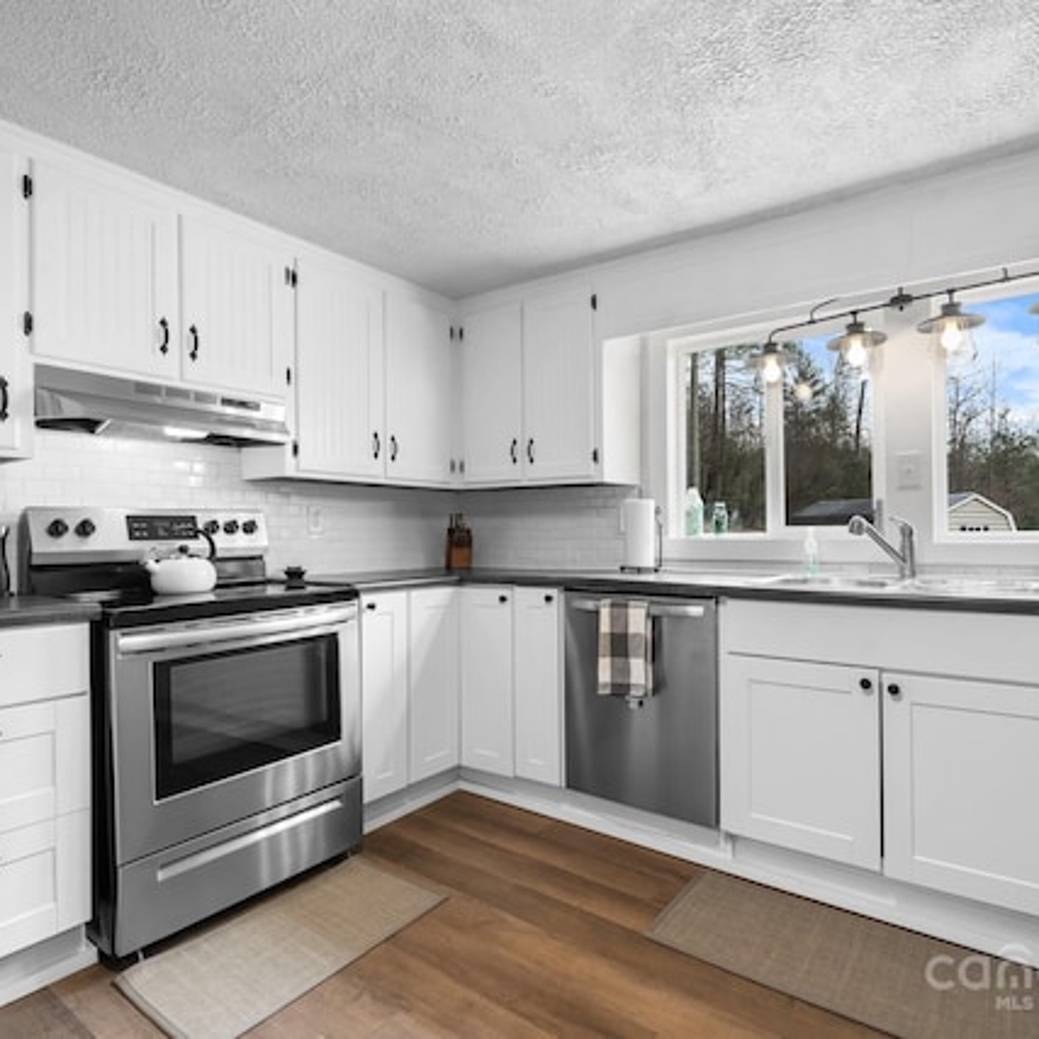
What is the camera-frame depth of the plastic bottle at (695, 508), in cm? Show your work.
Opposite edges: (694, 486), (693, 536)
Real size across the line of sight ≈ 24.4 cm
Size in the image = √((694 − 693)² + (536 − 486)²) = 50 px
Focal length ≈ 700 px
Distance = focal length × real size ÷ size in the image = 700 × 24.4 ÷ 50 = 341.6 cm
